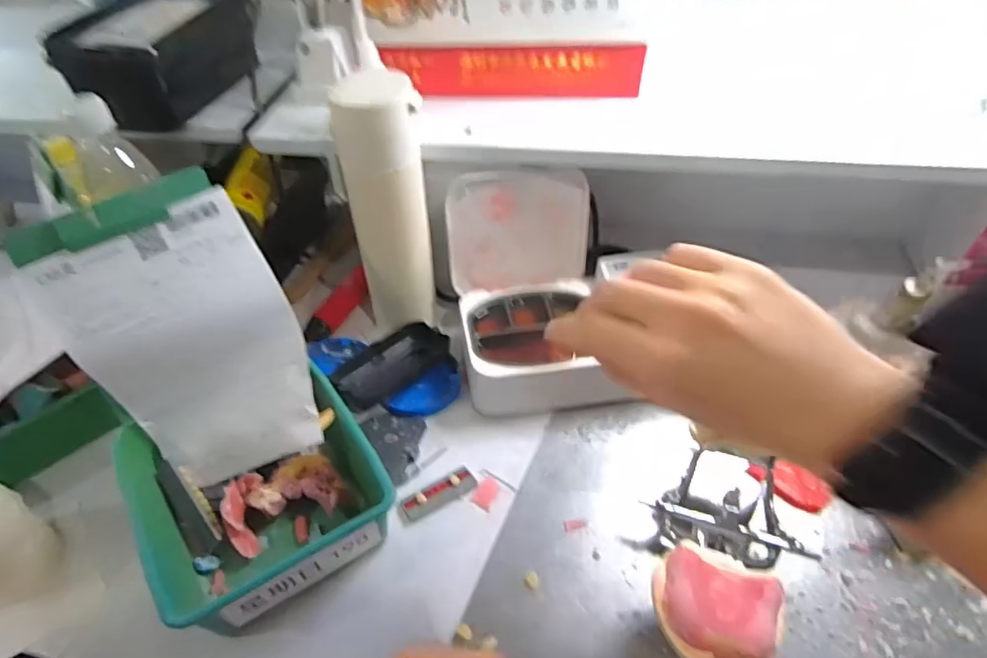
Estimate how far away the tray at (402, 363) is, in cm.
51.1
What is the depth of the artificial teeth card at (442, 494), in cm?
43.9
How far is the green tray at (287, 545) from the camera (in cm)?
42.0
